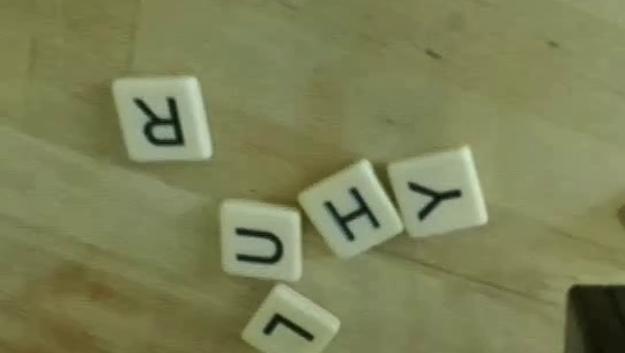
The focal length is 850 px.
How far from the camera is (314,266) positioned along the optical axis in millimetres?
207

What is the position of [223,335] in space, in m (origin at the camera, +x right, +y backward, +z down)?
(-0.023, -0.222, 0.041)

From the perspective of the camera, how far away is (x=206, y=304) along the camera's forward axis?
22.0cm

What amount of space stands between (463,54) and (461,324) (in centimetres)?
6.7

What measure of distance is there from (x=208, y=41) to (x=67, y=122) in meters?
0.041

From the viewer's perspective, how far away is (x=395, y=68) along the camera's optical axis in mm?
183

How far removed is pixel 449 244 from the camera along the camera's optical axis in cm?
19.7

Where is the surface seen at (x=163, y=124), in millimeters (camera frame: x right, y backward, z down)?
(-32, -197, -11)

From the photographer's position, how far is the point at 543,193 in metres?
0.186

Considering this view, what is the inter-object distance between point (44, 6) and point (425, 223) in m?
0.094

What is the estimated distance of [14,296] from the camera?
9.14 inches

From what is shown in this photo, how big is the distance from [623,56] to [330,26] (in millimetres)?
61

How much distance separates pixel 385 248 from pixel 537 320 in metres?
0.041

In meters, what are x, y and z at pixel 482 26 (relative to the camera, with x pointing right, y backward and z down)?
(0.035, -0.175, -0.031)

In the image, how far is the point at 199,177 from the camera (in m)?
0.206

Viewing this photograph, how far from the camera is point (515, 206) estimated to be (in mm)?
189

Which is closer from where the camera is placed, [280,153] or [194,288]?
[280,153]

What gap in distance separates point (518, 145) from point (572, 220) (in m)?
0.022

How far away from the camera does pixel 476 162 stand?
0.187 metres

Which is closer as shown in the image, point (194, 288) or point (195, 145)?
point (195, 145)
